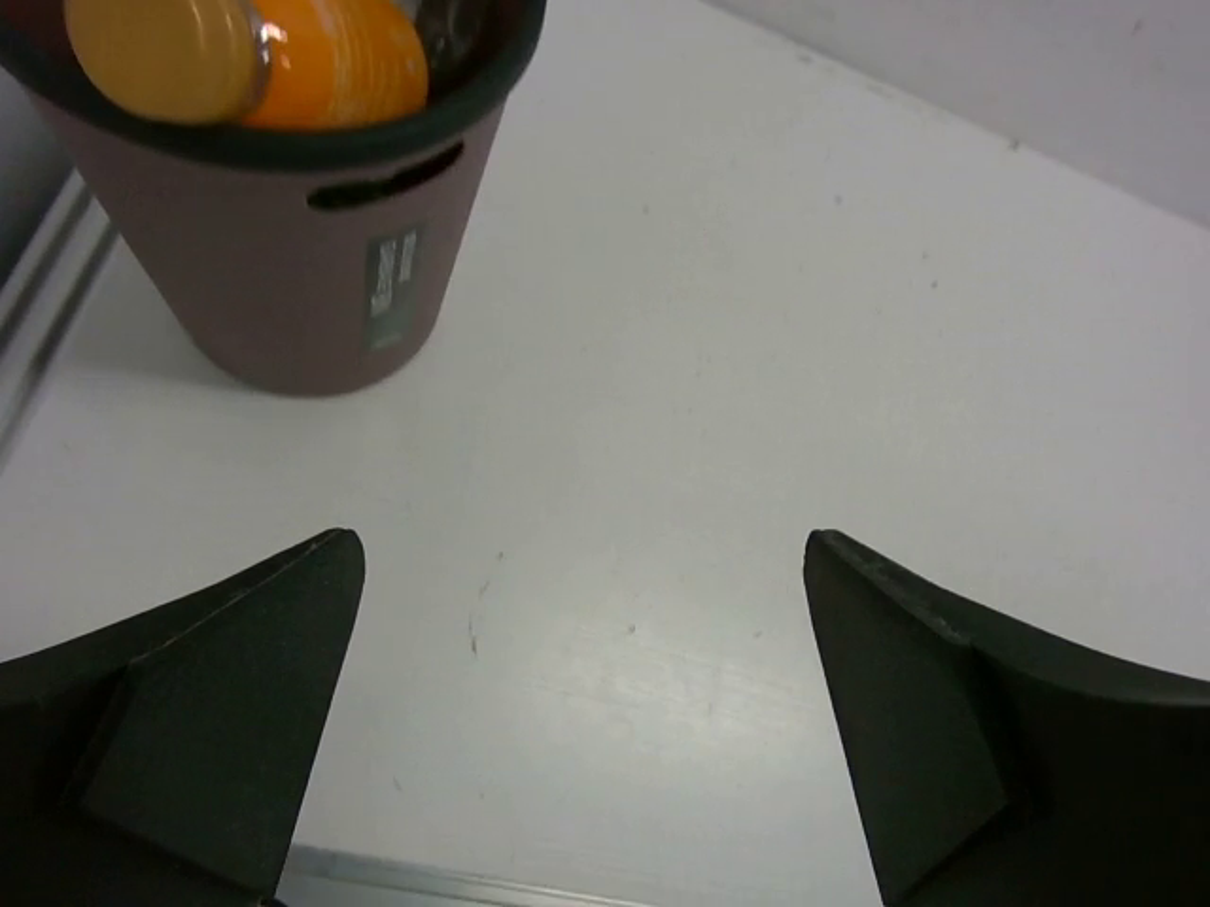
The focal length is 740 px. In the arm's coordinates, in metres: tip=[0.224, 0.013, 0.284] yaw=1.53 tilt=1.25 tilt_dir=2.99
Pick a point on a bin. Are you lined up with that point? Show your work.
Bin: at (267, 267)
Where the gripper would land, going straight down: (445, 667)
Error right in the image ≈ -0.094 m
Error up in the image ≈ 0.137 m
Image right, in the arm's axes = (cos(yaw), sin(yaw)) = (cos(1.53), sin(1.53)) = (0.041, 0.999)
Image up, in the arm's axes = (-sin(yaw), cos(yaw)) = (-0.999, 0.041)
Move = error right · image right + error up · image up = -0.094 · (0.041, 0.999) + 0.137 · (-0.999, 0.041) = (-0.141, -0.088) m
New position = tip + move = (0.224, 0.013) + (-0.141, -0.088) = (0.083, -0.075) m
Length of the move = √((-0.141)² + (-0.088)²) = 0.166 m
Lined up (within 0.02 m)? 0.166 ≥ 0.02, so no
